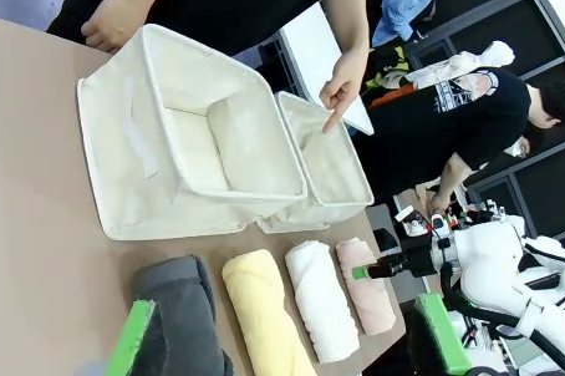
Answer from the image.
Do you know how wide the white towel located at [322, 304] is? Tell me briefly. Best guess: 8.1 cm.
What's the biggest dimension of the white towel located at [322, 304]? Answer in a sentence. It comes to about 21.0 cm.
